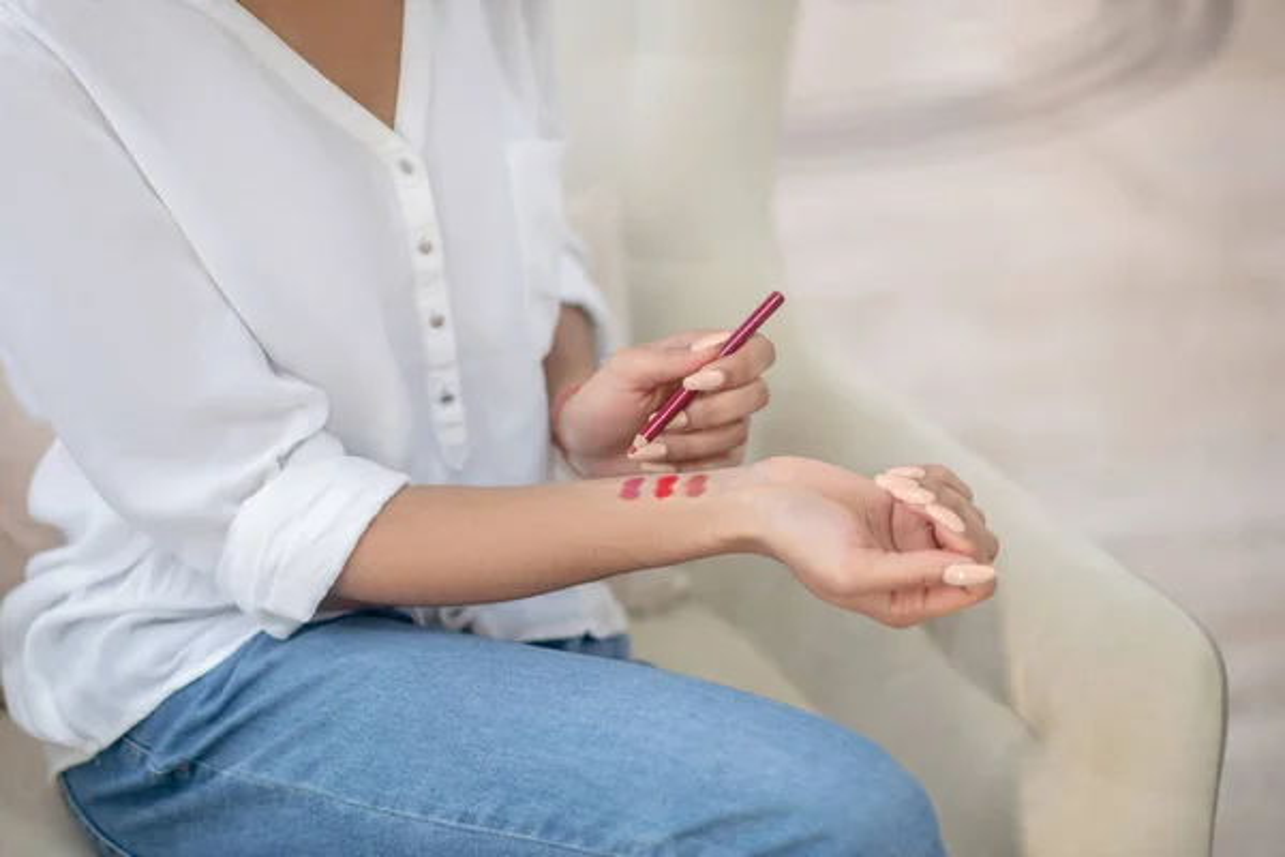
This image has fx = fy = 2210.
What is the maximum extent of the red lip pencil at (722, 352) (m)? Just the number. 0.120
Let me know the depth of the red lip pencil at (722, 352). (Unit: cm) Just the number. 122.4
